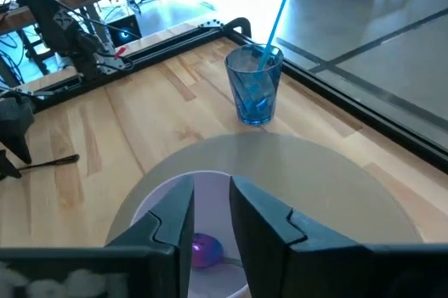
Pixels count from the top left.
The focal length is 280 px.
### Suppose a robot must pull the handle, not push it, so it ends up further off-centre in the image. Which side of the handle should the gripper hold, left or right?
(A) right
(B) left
(B) left

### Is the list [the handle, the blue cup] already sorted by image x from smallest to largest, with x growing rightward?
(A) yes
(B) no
(A) yes

